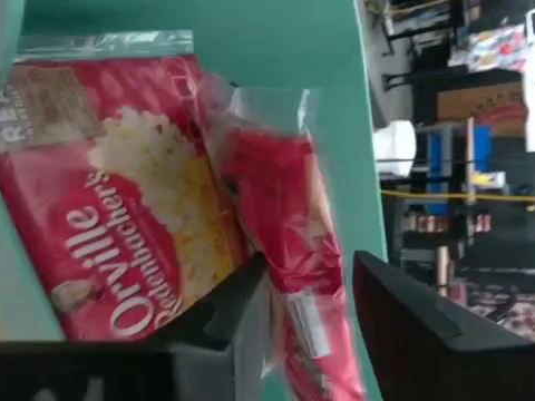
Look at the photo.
**Question:** What two moves in the plane normal to the approach direction would put the TCP in line with the teal basket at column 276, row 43? [mm]
**Answer:** Left 13 mm; up 68 mm

**Question:** What depth would a depth sensor at the camera report for the red popcorn bag at column 259, row 143? [mm]
**Answer:** Around 104 mm

**Question:** wrist cam: the red popcorn bag at column 259, row 143 above or below the jaws' center line, how far
[mm]
**Answer:** Up 35 mm

**Question:** How far should you strafe to line up with the red popcorn bag at column 259, row 143? [mm]
**Answer:** Left 17 mm

